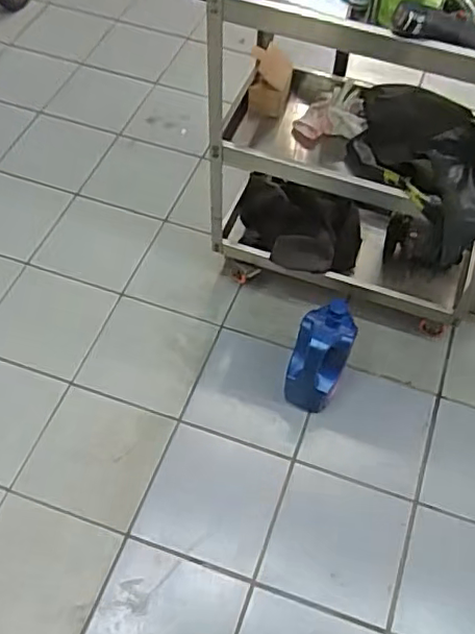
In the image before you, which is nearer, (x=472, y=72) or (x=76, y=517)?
(x=472, y=72)

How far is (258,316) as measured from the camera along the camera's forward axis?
1.723 meters

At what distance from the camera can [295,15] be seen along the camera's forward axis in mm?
1128

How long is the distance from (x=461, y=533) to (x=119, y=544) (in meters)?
0.823

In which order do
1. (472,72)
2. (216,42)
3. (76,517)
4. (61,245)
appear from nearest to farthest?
(472,72) → (216,42) → (76,517) → (61,245)

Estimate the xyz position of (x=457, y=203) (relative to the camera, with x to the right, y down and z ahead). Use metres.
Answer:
(0.475, -0.239, 1.307)

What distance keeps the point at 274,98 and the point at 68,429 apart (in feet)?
3.220

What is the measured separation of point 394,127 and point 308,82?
0.244 m

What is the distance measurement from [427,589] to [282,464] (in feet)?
1.468

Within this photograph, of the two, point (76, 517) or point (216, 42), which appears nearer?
point (216, 42)

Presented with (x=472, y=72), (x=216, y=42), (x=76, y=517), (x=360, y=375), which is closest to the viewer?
(x=472, y=72)

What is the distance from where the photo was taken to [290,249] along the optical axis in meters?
1.629

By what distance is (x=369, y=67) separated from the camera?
2.135 m

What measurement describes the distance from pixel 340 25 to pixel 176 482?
1058 millimetres

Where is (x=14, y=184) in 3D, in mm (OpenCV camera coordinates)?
(-765, -447, 2121)

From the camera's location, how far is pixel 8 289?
1.850 meters

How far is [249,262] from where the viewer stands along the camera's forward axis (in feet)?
5.617

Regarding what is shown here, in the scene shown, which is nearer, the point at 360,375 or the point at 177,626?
the point at 177,626

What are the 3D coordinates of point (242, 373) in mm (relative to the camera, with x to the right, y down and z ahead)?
(13, 162, 1660)

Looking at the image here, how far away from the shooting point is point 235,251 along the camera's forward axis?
169.2 cm

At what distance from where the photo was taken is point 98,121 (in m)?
2.350

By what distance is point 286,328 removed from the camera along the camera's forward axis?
5.537 ft

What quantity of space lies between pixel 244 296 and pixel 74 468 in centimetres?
66.7
